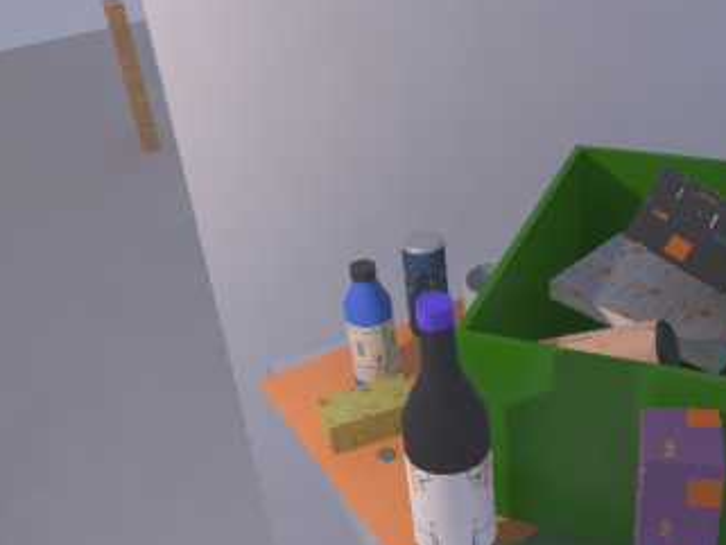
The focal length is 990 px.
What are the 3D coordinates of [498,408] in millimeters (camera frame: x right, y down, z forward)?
(125, 126, 904)

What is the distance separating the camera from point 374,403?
1.093m

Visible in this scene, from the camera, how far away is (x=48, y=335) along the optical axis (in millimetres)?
2813

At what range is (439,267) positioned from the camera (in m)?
1.199

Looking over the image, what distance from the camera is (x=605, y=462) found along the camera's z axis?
88.2 cm

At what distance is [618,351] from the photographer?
2.910ft

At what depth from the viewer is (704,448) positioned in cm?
75.7

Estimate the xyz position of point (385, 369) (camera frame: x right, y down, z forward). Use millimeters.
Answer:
(27, 115, 1159)

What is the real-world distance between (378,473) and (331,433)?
6.8 centimetres

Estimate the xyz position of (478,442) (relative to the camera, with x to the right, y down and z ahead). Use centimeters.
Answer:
(9.7, 14.3, 82.3)

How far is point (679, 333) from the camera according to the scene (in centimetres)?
94.6

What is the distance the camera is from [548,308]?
113.9 centimetres

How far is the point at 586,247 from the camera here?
4.046ft
